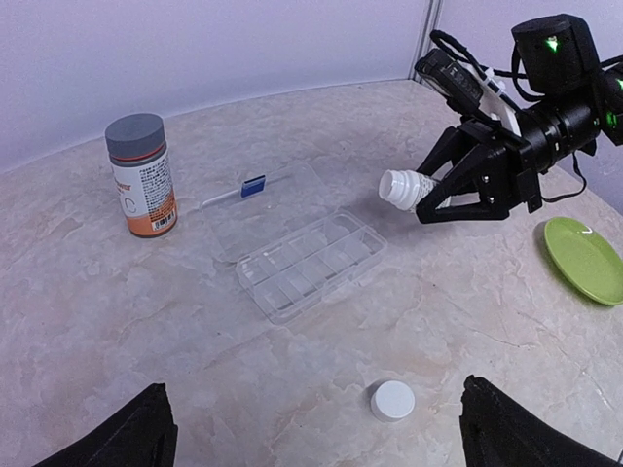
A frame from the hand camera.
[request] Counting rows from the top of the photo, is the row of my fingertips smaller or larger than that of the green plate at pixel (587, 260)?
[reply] larger
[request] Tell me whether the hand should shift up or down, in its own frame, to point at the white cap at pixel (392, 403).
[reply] down
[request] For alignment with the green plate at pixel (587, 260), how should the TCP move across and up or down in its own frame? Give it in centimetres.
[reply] 35.8 centimetres right, then 9.7 centimetres down
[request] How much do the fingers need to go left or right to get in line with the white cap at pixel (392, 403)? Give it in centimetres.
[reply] 5.3 centimetres right
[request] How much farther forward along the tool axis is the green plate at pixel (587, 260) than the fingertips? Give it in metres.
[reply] 0.233 metres
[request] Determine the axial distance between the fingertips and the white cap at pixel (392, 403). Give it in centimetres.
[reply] 7.5 centimetres
